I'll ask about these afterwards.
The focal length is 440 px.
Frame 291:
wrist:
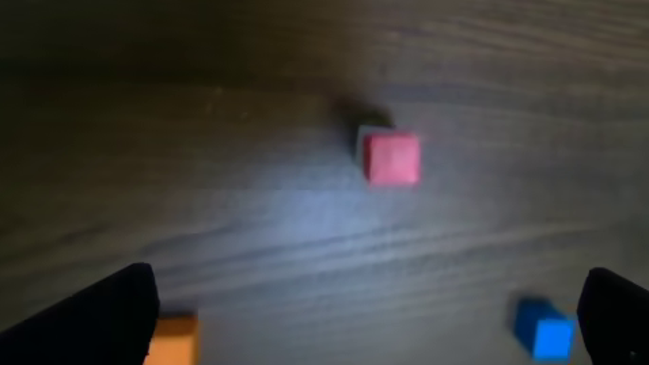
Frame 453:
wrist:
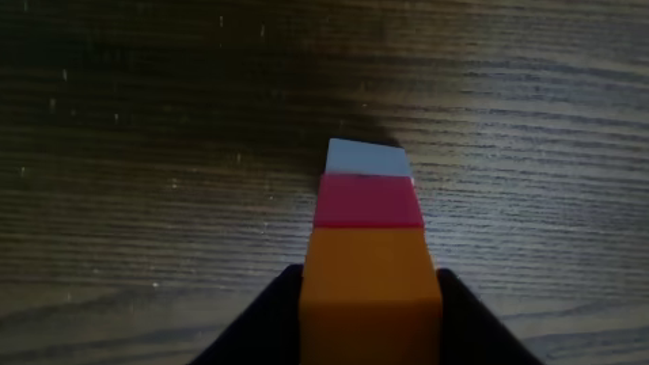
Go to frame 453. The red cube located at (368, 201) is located 1 in from the end effector's fingertips.
